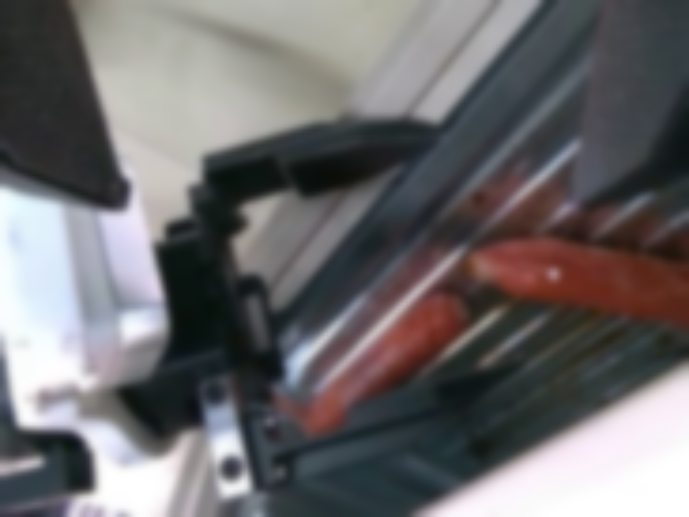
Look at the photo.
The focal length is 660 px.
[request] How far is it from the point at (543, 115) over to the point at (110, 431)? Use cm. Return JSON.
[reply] {"answer_cm": 14.8}
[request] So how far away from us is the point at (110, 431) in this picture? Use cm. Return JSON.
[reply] {"answer_cm": 16.7}
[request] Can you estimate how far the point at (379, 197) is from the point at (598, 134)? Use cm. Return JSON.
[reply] {"answer_cm": 14.8}
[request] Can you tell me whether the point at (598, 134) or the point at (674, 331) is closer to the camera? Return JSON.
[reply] {"answer": "point at (598, 134)"}
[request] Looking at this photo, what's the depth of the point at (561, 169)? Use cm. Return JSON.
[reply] {"answer_cm": 20.3}
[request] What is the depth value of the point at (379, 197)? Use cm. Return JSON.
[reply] {"answer_cm": 23.4}
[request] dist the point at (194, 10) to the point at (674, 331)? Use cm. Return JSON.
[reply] {"answer_cm": 20.6}
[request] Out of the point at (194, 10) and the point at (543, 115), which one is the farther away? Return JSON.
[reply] {"answer": "point at (194, 10)"}
